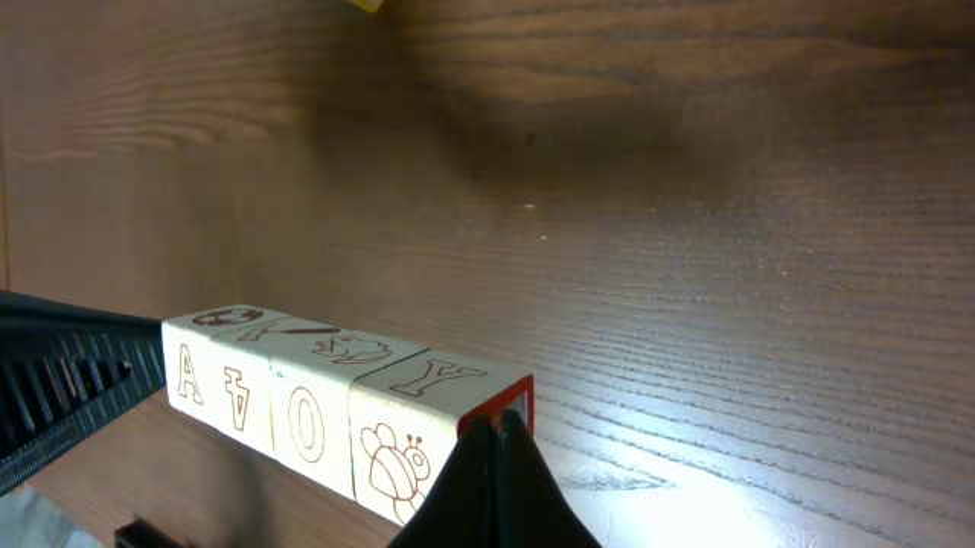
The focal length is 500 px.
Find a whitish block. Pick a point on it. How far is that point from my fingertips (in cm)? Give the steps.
Where the fingertips would meet: pixel (482, 453), depth ≈ 9.5 cm
Whitish block: pixel (418, 401), depth ≈ 10.2 cm
Ahead = object depth − fingertip depth = 10.2 − 9.5 = 0.7 cm
Right of the fingertips ≈ -1.3 cm
Down from the fingertips ≈ -0.8 cm
Distance = √(ahead² + right² + down²) = √(0.7² + (-1.3)² + (-0.8)²) = 1.7 cm
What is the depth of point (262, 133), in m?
0.362
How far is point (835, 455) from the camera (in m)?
0.189
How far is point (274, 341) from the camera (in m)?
0.137
